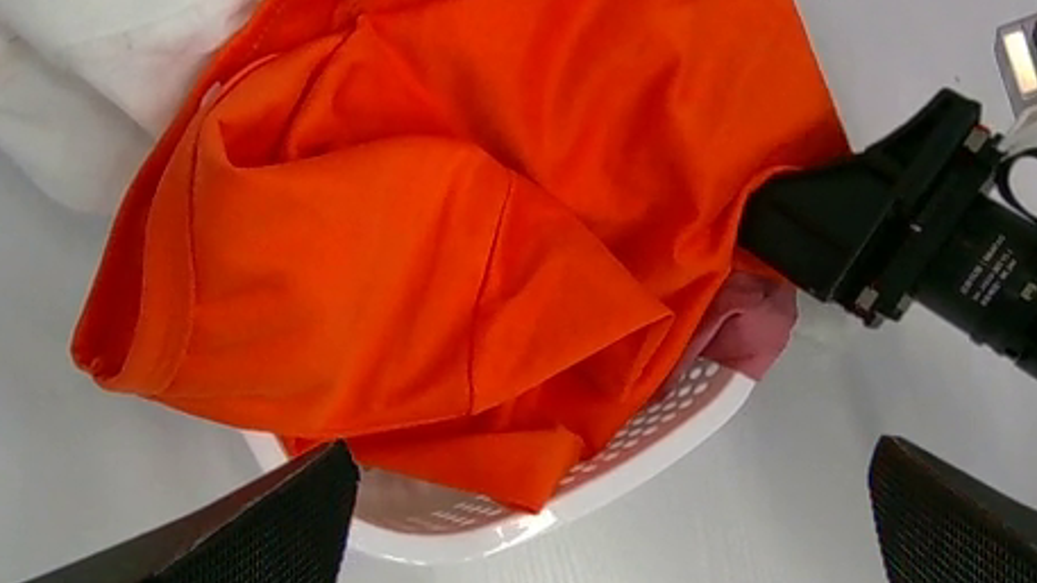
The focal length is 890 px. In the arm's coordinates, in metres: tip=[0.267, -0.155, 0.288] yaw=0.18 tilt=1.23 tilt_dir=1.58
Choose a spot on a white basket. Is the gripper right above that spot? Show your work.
White basket: pixel (411, 522)
Spot straight below the gripper: (395, 550)
Error right in the image ≈ 0.007 m
Error up in the image ≈ 0.011 m
Image right, in the arm's axes = (cos(yaw), sin(yaw)) = (cos(0.18), sin(0.18)) = (0.984, 0.179)
Image up, in the arm's axes = (-sin(yaw), cos(yaw)) = (-0.179, 0.984)
Move = error right × image right + error up × image up = 0.007 × (0.984, 0.179) + 0.011 × (-0.179, 0.984) = (0.005, 0.012) m
Target = tip + move = (0.267, -0.155) + (0.005, 0.012) = (0.272, -0.143) m
Distance to move = √(0.005² + 0.012²) = 0.013 m
Lined up (within 0.02 m)? 0.013 < 0.02, so yes
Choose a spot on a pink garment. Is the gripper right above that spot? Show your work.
Pink garment: pixel (743, 332)
Spot straight below the gripper: (395, 550)
Error right in the image ≈ 0.145 m
Error up in the image ≈ 0.098 m
Image right, in the arm's axes = (cos(yaw), sin(yaw)) = (cos(0.18), sin(0.18)) = (0.984, 0.179)
Image up, in the arm's axes = (-sin(yaw), cos(yaw)) = (-0.179, 0.984)
Move = error right × image right + error up × image up = 0.145 × (0.984, 0.179) + 0.098 × (-0.179, 0.984) = (0.125, 0.122) m
Target = tip + move = (0.267, -0.155) + (0.125, 0.122) = (0.392, -0.033) m
Distance to move = √(0.125² + 0.122²) = 0.175 m
Lined up (within 0.02 m)? 0.175 ≥ 0.02, so no
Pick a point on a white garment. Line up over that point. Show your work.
White garment: pixel (73, 46)
Spot straight below the gripper: (395, 550)
Error right in the image ≈ -0.114 m
Error up in the image ≈ 0.134 m
Image right, in the arm's axes = (cos(yaw), sin(yaw)) = (cos(0.18), sin(0.18)) = (0.984, 0.179)
Image up, in the arm's axes = (-sin(yaw), cos(yaw)) = (-0.179, 0.984)
Move = error right × image right + error up × image up = -0.114 × (0.984, 0.179) + 0.134 × (-0.179, 0.984) = (-0.136, 0.111) m
Target = tip + move = (0.267, -0.155) + (-0.136, 0.111) = (0.131, -0.044) m
Distance to move = √((-0.136)² + 0.111²) = 0.176 m
Lined up before the move (within 0.02 m)? 0.176 ≥ 0.02, so no
